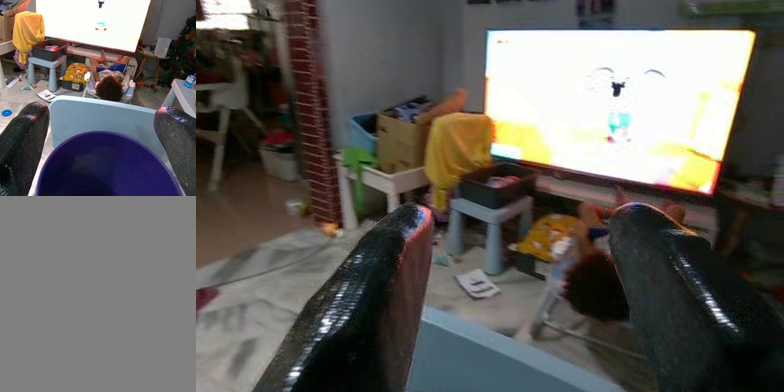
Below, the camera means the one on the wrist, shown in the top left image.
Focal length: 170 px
> Checking: how far is the spot at pixel column 183, row 123 from the spot at pixel column 83, row 83? Answer in meters. Round it. Digits only.
1.47
> Checking: how far is the spot at pixel column 57, row 141 from the spot at pixel column 87, row 71? Answer in meters. Round it. Digits only.
1.22
> Checking: how far is the spot at pixel column 107, row 124 from the spot at pixel column 172, row 114? Answer in meters. Round it. Digits only.
0.39
> Of the two, the spot at pixel column 30, row 34 and the spot at pixel column 87, row 71, which is closest to the camera?
spot at pixel column 30, row 34
> how much further is the spot at pixel column 83, row 83 than the spot at pixel column 57, row 141 from the cam
Answer in meters. Round it. Digits only.
1.03
> Work out how far the spot at pixel column 183, row 123 is from the camera's viewpoint. Answer in meters. Round it. Digits only.
0.08
